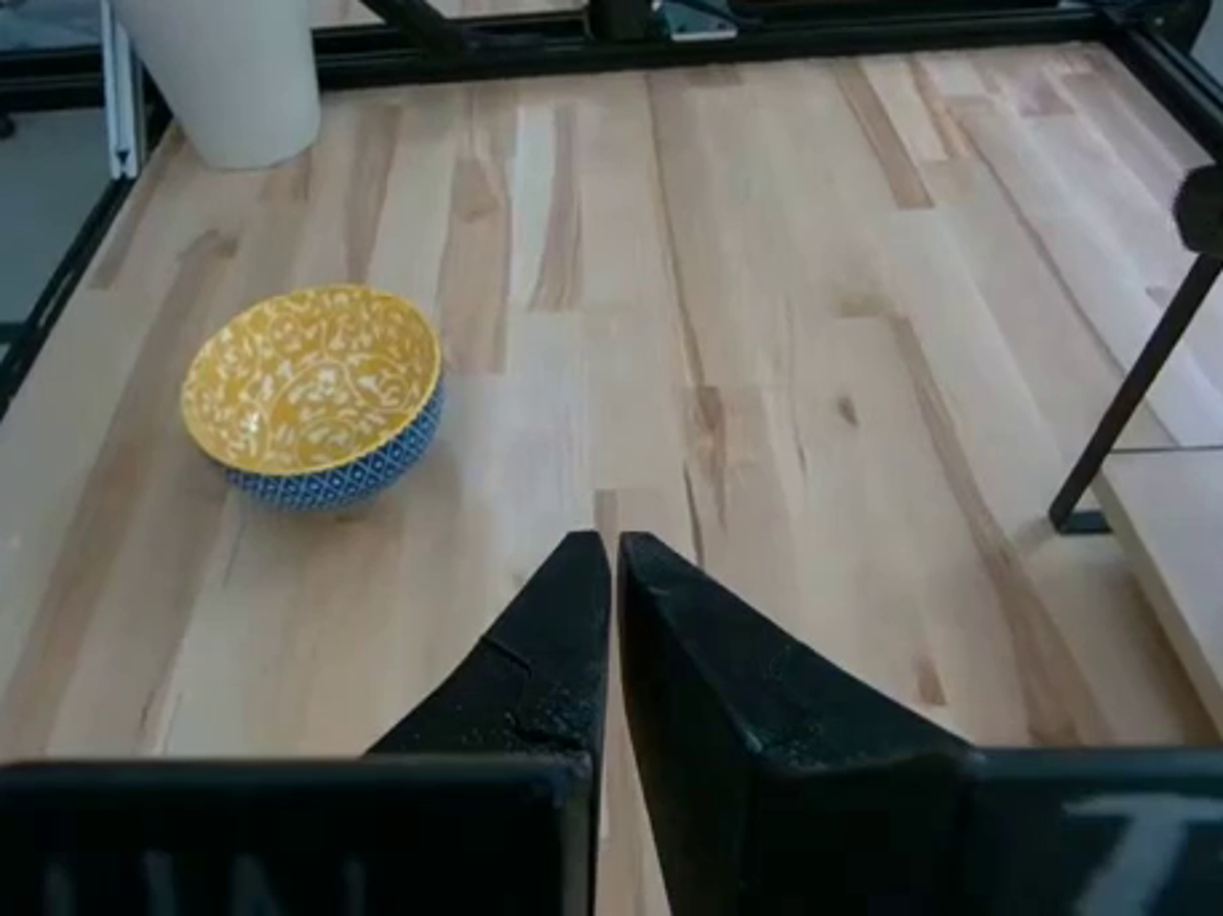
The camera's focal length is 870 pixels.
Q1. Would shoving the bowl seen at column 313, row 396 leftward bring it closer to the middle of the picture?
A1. no

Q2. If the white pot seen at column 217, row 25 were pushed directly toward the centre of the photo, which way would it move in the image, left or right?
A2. right

